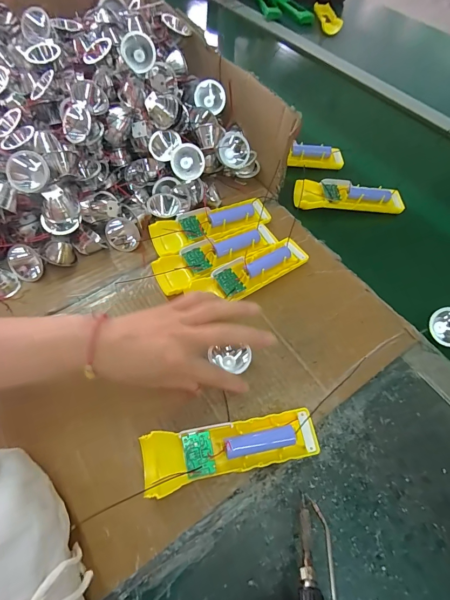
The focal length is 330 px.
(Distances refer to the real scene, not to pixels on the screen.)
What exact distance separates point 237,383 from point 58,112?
1.265 ft

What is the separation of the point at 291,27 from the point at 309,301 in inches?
28.29

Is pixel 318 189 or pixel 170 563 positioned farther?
pixel 318 189

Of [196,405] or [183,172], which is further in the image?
[183,172]

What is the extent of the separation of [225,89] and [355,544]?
52.8 centimetres

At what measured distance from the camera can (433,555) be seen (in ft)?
0.90

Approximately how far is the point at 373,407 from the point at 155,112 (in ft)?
1.39

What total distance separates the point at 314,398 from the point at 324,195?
0.29m

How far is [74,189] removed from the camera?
1.355 feet

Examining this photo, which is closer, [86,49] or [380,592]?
[380,592]

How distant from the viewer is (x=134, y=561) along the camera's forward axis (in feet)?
0.89

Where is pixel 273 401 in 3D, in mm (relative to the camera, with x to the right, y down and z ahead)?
(50, 104, 335)

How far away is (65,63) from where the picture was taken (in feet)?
1.38

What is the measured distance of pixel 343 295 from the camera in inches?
15.51

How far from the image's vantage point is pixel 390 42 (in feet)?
4.47

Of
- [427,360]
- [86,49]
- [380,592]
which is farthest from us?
[86,49]

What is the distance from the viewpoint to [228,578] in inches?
10.65

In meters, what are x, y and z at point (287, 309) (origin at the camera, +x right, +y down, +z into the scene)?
(0.074, 0.012, 0.387)

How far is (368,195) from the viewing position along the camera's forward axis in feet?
1.52

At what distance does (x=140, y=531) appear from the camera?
279mm

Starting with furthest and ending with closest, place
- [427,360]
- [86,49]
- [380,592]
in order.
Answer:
[86,49]
[427,360]
[380,592]

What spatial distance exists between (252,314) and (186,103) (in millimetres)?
349

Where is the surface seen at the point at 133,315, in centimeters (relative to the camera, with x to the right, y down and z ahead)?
(-8.4, 1.5, 30.0)
